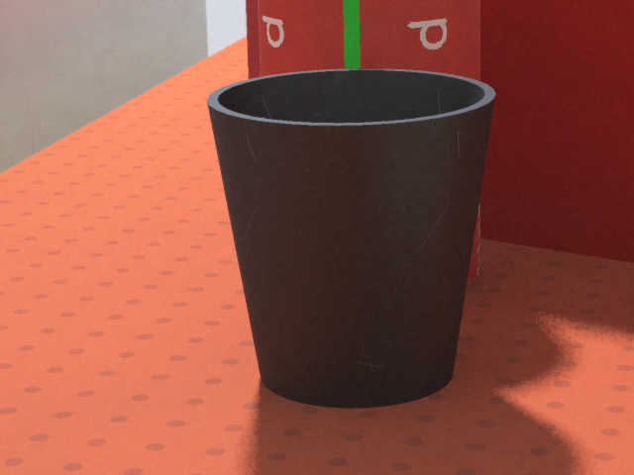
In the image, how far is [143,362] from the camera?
20.55 inches

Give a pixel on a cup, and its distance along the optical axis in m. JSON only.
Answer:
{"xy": [354, 225], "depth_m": 0.458}

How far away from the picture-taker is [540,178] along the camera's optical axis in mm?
622

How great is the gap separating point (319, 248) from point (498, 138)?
183 millimetres

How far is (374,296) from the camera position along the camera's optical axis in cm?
46.7

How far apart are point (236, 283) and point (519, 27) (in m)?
0.137

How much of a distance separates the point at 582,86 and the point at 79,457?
244mm

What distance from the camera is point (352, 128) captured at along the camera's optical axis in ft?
1.466

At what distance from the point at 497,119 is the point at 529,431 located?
0.191 meters

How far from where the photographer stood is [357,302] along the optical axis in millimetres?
468

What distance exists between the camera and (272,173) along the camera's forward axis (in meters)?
0.459

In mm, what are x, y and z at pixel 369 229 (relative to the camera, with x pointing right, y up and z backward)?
(14, 2, -459)

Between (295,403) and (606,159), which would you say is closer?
(295,403)

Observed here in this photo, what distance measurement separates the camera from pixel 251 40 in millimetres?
684

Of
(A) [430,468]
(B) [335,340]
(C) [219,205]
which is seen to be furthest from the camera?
(C) [219,205]

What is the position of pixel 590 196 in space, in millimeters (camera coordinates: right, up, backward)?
(98, 15, -612)

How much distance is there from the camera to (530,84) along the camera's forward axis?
615 millimetres

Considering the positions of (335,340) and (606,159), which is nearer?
(335,340)
